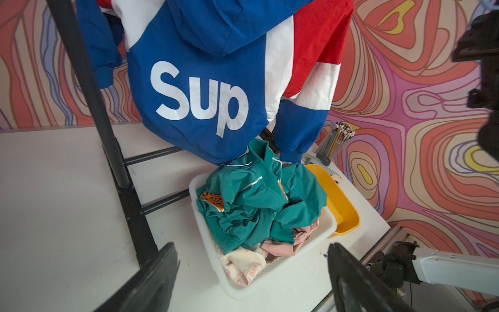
how much to nudge the hand left or right for the teal jacket
Answer: 2 cm right
What do the fingertips have to move, sideways, up/down and forward/back, to reach the white basket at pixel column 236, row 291?
A) 2 cm right, 26 cm down, 11 cm forward
B) 2 cm right, 26 cm up, 11 cm forward
C) 2 cm left, 26 cm down, 11 cm forward
D) 2 cm left, 26 cm up, 11 cm forward
Answer: C) 2 cm left, 26 cm down, 11 cm forward
How much more forward travel do the fingers need to be level with the teal jacket?
A) 38 cm
B) 22 cm
Answer: B) 22 cm
